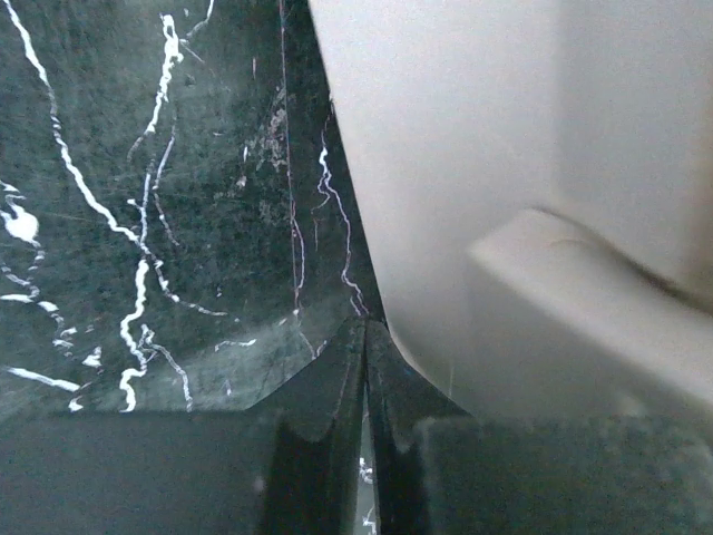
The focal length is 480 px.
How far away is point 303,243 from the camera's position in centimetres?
15.5

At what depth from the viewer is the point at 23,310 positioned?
124mm

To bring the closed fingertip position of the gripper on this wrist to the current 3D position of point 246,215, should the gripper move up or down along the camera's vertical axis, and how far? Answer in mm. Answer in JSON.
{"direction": "up", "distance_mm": 34}

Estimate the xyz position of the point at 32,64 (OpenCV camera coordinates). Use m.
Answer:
(-0.070, -0.044, 0.105)

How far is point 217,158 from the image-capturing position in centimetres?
13.1

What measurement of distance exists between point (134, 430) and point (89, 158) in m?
0.104

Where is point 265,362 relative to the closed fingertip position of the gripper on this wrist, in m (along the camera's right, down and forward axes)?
(-0.033, 0.013, 0.017)

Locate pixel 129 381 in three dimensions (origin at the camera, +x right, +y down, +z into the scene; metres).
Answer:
(-0.068, 0.034, 0.145)

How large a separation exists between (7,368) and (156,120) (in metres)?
0.076

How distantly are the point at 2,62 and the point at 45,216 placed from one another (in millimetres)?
34

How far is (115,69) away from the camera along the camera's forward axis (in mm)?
112

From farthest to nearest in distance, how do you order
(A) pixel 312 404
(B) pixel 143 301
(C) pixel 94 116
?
(B) pixel 143 301 > (C) pixel 94 116 > (A) pixel 312 404

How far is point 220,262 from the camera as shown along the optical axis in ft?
0.471

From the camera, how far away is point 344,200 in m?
0.155

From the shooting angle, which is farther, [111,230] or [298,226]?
[298,226]

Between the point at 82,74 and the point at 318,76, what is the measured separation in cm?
5.8

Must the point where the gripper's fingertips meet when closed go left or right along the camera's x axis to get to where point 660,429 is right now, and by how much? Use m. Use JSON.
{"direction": "right", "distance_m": 0.019}

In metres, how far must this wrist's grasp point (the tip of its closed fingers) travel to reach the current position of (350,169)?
0.050

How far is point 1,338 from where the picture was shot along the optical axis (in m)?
0.124

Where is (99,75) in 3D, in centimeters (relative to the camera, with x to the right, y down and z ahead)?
(-5.9, -4.4, 11.1)

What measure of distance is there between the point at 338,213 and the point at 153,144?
5.8 cm

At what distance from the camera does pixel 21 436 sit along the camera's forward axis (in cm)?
3.3

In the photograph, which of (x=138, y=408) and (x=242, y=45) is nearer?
(x=242, y=45)

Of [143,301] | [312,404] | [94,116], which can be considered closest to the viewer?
[312,404]

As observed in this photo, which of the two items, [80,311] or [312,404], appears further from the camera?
[80,311]

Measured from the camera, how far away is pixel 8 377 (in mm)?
129

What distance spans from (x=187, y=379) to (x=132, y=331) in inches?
0.99
